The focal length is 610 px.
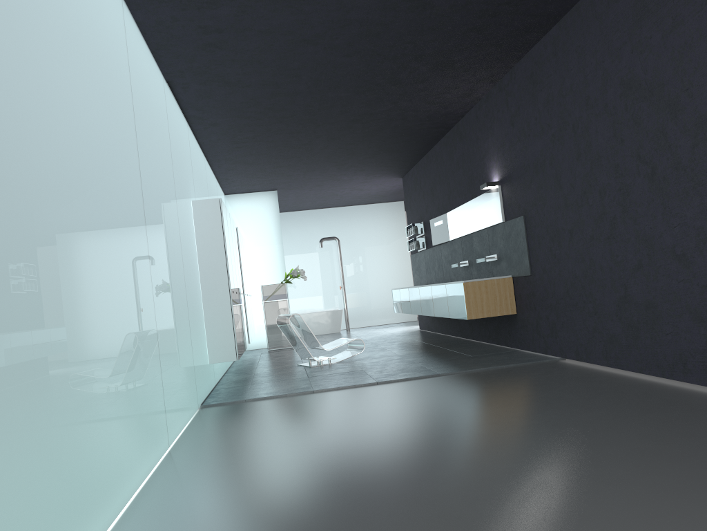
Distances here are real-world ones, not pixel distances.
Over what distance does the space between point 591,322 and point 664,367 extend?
1.27 meters

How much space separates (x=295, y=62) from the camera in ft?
23.1

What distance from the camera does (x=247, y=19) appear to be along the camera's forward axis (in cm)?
582

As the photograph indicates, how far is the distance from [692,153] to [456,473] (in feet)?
10.7

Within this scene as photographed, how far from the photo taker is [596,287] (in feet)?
21.5

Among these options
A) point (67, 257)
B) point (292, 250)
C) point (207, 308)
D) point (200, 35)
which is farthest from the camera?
point (292, 250)

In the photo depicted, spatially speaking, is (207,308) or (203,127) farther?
(203,127)

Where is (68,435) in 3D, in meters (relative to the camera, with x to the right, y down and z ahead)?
(-1.31, 0.72, 2.81)

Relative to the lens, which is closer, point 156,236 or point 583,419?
point 583,419

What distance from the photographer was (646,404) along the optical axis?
4733mm

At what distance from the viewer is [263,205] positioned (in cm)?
1483

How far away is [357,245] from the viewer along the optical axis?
746 inches

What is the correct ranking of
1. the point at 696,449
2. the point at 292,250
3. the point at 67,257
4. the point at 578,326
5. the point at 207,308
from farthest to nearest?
the point at 292,250 > the point at 207,308 > the point at 578,326 > the point at 696,449 > the point at 67,257

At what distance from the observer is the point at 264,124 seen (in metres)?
9.34

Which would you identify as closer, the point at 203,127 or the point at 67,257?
the point at 67,257

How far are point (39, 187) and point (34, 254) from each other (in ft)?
1.13

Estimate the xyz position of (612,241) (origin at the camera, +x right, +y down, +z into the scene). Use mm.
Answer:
(2592, -373, 6137)

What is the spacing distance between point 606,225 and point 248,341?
7.27 meters

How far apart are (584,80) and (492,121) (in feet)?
8.69

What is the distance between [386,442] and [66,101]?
119 inches

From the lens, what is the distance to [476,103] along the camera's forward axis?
948cm

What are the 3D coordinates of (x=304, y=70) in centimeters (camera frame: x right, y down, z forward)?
(-58, -248, 729)

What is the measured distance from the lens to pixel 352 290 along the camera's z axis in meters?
18.9
